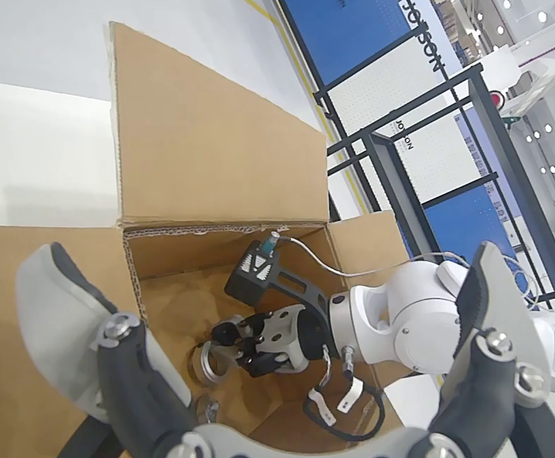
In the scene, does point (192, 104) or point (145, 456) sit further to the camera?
point (192, 104)

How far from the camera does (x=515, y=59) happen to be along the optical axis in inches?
156.55

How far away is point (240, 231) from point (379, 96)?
3.213 meters

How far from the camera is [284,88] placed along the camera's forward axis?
108.87 inches

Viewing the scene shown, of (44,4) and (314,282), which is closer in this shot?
(314,282)

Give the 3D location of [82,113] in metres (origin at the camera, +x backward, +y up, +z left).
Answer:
(-0.407, 0.133, 0.224)

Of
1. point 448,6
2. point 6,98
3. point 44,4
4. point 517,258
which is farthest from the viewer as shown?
point 448,6

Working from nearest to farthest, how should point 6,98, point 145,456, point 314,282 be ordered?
point 145,456, point 6,98, point 314,282

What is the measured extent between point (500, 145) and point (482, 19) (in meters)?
5.287

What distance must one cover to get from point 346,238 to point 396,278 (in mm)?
138

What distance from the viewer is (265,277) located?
0.313 m

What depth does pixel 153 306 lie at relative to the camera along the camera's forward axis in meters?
0.382

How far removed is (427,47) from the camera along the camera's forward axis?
2844mm

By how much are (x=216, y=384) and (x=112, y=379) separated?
35.8 cm

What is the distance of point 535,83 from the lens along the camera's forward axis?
14.235 feet

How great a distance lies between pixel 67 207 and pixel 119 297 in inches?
8.39

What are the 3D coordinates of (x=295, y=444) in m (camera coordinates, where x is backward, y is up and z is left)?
(-0.354, -0.231, -0.019)

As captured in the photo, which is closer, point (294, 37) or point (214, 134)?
point (214, 134)

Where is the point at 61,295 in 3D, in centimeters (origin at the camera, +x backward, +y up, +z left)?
(-8.0, -1.5, 4.9)

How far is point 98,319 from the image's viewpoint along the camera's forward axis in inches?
3.27

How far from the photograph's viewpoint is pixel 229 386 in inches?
16.69

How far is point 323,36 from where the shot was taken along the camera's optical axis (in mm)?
3279

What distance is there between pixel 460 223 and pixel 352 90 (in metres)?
1.626
